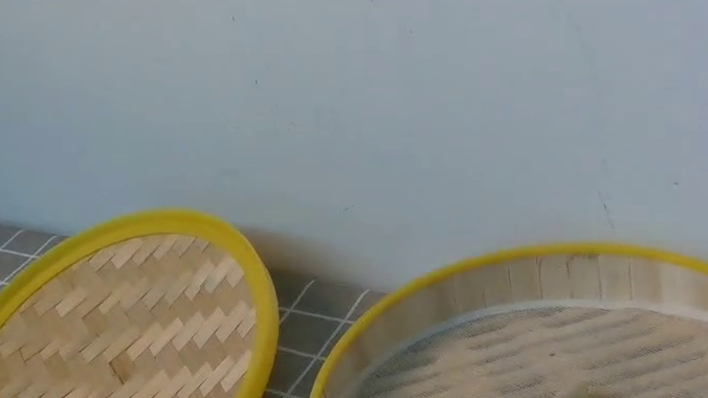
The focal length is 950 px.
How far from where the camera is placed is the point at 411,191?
62.4cm

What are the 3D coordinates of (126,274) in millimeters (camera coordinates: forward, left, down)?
(638, 156, 52)

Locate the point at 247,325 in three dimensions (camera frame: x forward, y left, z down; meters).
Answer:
(0.558, 0.063, 0.075)

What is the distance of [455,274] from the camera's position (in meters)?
0.571

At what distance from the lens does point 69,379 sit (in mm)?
570

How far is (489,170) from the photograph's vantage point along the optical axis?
58.8 centimetres

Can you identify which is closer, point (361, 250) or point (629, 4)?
point (629, 4)

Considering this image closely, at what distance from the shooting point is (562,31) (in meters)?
0.511

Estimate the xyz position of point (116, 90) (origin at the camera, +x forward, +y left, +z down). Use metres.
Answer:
(0.679, 0.172, -0.079)

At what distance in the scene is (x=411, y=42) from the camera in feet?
1.812

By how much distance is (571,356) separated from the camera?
55.0 cm

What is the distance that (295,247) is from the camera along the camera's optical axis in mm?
697

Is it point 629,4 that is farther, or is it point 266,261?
point 266,261

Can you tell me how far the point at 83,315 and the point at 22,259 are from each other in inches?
7.26

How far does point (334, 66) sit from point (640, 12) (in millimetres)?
179

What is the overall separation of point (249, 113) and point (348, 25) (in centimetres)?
10.8

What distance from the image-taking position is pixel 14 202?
82.2 cm

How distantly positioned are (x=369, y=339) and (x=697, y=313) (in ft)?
0.592

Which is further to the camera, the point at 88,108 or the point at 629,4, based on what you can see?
the point at 88,108

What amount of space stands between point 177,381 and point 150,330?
5.6 cm

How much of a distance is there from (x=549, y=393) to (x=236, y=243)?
0.725 ft
